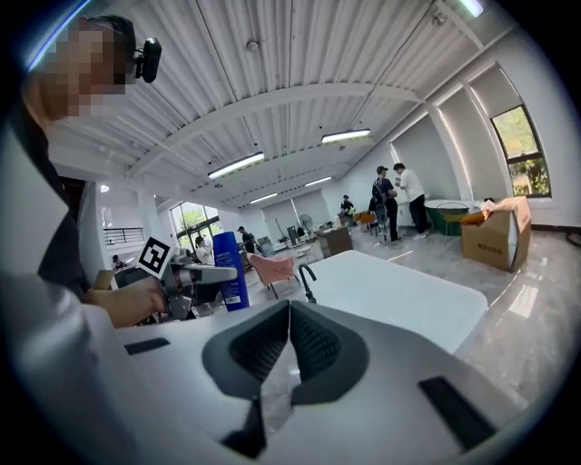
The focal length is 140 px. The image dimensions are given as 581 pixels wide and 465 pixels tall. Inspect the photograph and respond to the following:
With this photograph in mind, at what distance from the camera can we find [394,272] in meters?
0.91

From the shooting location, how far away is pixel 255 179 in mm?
4120

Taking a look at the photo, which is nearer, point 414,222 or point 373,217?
point 414,222

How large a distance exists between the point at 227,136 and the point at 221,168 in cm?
62.3

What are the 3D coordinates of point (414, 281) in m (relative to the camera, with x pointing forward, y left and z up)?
(0.711, -0.812, -0.315)

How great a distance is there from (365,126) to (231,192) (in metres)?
4.55

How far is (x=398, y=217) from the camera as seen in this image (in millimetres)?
3292

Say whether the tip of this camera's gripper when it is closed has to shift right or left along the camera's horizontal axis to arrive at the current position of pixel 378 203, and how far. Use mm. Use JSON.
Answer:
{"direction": "right", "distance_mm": 1911}

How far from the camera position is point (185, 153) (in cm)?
184.8

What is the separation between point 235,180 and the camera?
3590 millimetres

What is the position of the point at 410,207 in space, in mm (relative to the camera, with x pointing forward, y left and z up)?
(2456, -2609, 588)

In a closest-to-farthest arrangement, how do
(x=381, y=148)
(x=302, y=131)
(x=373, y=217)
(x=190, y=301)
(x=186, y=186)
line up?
(x=190, y=301), (x=302, y=131), (x=186, y=186), (x=381, y=148), (x=373, y=217)

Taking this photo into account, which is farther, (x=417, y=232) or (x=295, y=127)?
(x=417, y=232)

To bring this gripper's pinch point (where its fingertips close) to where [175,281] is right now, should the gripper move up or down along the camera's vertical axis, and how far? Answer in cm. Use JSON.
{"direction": "down", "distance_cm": 3.6}

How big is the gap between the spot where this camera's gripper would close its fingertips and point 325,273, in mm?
1579

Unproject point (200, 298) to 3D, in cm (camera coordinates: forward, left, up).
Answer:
(25.4, 20.6, -14.3)

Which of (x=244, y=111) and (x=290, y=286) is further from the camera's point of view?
(x=290, y=286)

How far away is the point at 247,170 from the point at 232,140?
1.22 m

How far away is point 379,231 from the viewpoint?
391.8 cm

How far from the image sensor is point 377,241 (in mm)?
3251

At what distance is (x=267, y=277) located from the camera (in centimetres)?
231.4

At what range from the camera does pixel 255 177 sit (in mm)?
3983

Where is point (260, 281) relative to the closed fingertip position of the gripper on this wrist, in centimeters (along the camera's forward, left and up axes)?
(325.2, 83.6, -118.1)

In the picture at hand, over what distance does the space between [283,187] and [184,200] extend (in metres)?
3.33

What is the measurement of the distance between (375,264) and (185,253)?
1367 millimetres

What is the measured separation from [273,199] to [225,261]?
16.810 feet

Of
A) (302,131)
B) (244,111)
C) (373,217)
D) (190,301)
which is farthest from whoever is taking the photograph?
(373,217)
